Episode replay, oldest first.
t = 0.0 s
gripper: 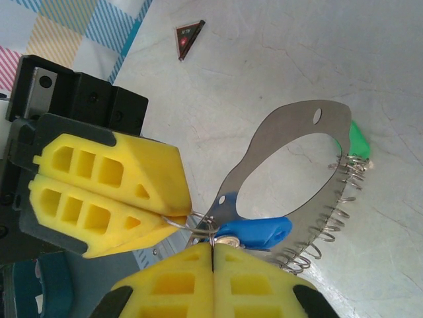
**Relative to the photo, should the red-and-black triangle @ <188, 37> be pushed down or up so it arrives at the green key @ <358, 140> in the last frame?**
down

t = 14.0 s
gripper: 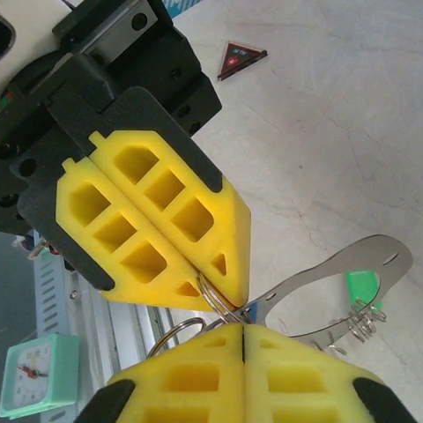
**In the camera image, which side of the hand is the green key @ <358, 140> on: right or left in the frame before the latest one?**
right

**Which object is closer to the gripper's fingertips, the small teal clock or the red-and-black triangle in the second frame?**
small teal clock

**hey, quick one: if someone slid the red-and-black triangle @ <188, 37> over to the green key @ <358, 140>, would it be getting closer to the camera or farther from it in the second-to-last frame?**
closer

